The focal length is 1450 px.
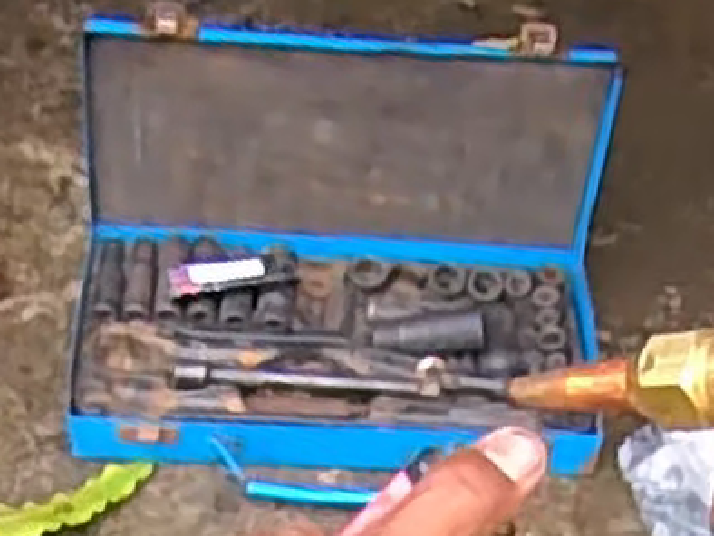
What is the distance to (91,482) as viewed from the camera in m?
0.780

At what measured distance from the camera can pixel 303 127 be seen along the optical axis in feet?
2.735

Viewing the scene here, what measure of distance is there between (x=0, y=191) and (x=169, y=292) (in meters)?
0.177

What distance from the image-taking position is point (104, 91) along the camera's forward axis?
824mm

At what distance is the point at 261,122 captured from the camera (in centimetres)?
83.2

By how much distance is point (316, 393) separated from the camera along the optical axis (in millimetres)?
815

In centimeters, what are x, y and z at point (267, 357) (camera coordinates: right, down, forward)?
(-5.1, 5.1, 82.7)

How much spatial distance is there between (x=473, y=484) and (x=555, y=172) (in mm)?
484

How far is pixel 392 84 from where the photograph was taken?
821 mm

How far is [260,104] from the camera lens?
2.710ft

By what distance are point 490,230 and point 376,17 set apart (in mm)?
287

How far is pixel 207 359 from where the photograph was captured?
823 millimetres

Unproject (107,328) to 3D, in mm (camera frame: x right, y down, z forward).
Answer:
(-142, 35, 824)

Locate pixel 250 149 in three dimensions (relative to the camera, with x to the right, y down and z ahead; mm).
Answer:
(-61, -68, 843)

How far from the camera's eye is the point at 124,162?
849 millimetres
